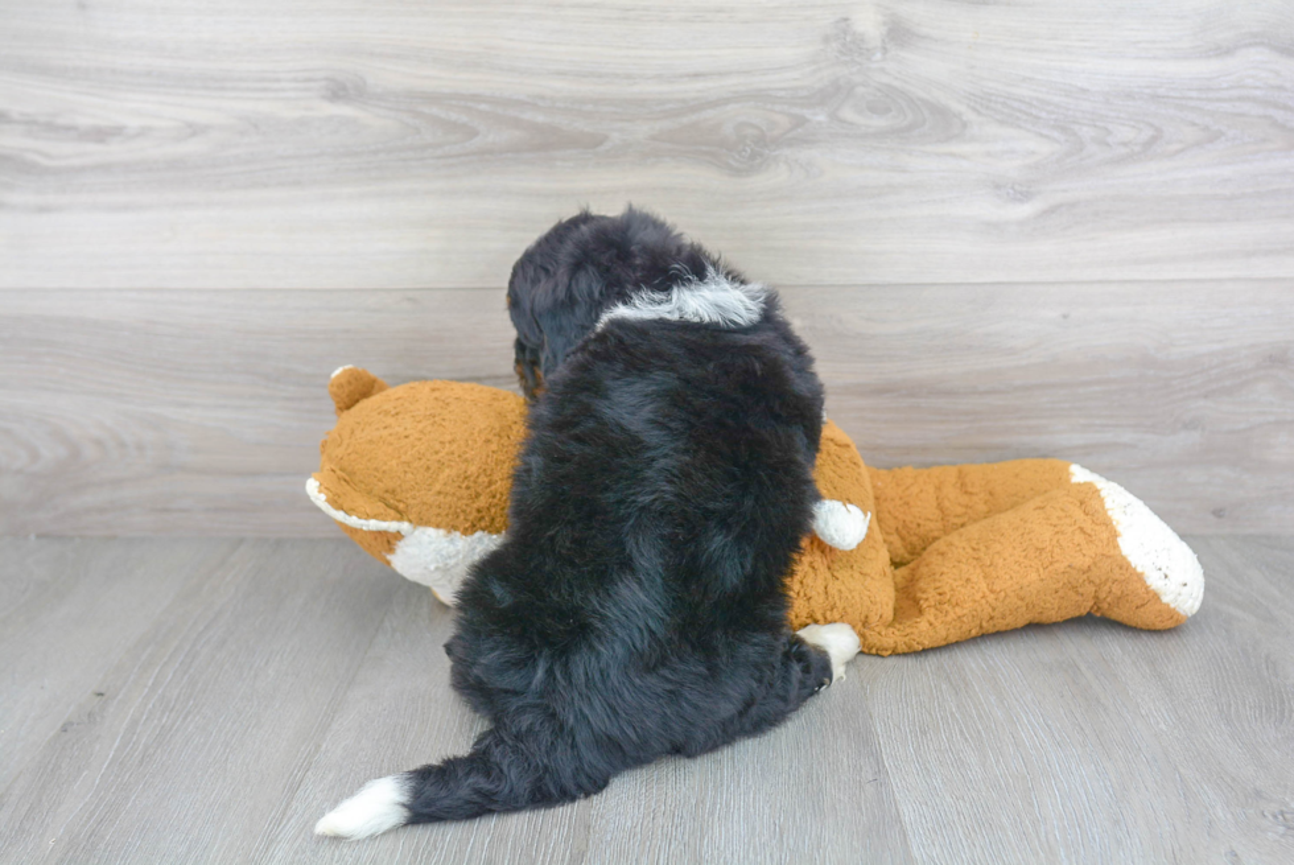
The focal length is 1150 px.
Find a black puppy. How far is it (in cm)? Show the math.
Pixel: (633, 532)
Edge pixels: (553, 802), (712, 258)
Span in pixels = sqrt((712 - 553)^2 + (802 - 258)^2) = 567 px
Physical span ≈ 31.3 cm
Depth = focal length * physical span / span in pixels = 1150 * 31.3 / 567 = 63.5 cm
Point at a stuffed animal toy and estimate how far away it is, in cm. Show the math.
Pixel: (874, 585)
Edge pixels: (320, 466), (1198, 579)
Span in pixels = sqrt((1198 - 320)^2 + (579 - 466)^2) = 885 px
Physical span ≈ 57.0 cm
Depth = focal length * physical span / span in pixels = 1150 * 57.0 / 885 = 74.1 cm
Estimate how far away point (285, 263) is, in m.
0.857
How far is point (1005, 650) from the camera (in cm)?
75.3
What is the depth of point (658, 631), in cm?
62.2
